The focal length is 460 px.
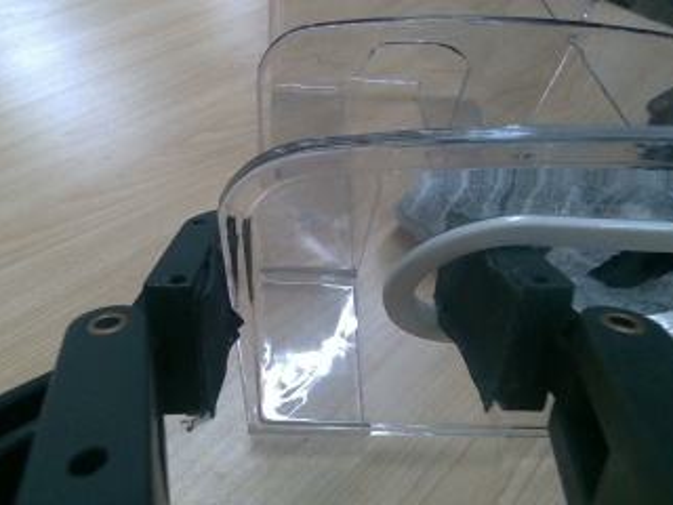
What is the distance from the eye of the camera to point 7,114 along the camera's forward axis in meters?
0.281

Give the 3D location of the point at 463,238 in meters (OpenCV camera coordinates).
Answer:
(0.025, -0.003, 0.091)

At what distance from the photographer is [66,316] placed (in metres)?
0.201

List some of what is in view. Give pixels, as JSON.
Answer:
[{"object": "white cable", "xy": [539, 236]}]

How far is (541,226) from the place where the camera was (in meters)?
0.088

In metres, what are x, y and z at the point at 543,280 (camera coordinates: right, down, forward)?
(0.035, 0.005, 0.080)

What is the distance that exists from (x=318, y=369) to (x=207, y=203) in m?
0.113

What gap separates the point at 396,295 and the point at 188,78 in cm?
28.4

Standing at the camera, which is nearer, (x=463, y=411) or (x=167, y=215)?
(x=463, y=411)

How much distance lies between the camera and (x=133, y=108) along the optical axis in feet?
0.969

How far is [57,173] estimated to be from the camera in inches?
10.00

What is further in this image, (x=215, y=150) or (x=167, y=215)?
(x=215, y=150)

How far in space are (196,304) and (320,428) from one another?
125mm

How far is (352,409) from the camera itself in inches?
7.46

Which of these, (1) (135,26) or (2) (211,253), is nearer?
(2) (211,253)

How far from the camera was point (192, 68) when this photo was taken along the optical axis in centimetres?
32.9

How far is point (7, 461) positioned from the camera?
6.2cm

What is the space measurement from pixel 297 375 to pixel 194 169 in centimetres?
14.0
